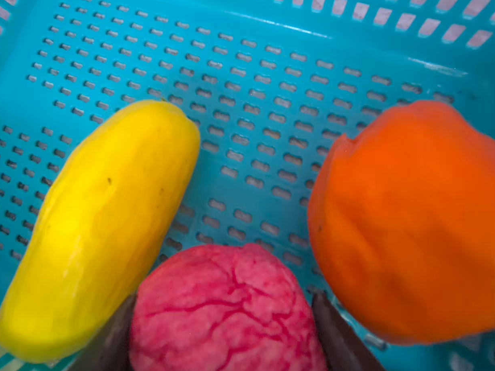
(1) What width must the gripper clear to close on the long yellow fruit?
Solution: roughly 2.0 inches
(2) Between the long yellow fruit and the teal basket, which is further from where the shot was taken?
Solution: the teal basket
